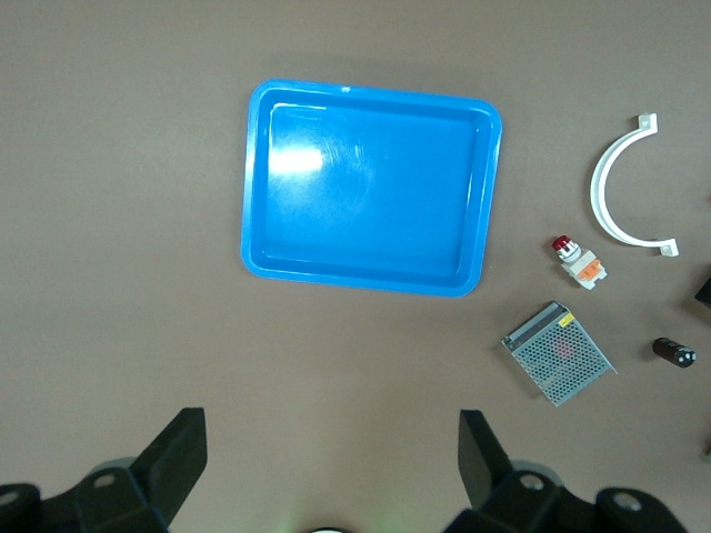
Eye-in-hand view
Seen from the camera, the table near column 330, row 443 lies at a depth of 26.5 inches.
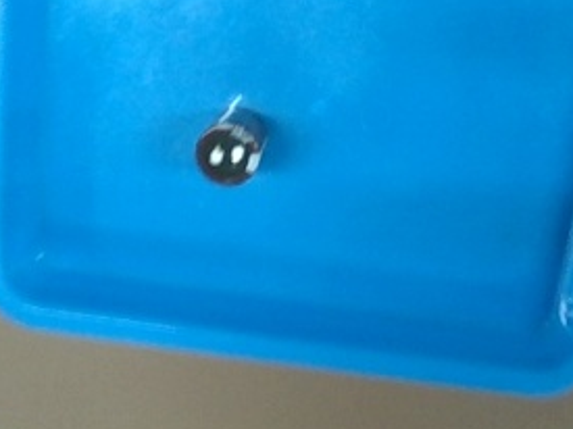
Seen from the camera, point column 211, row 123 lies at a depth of 16.5 inches.
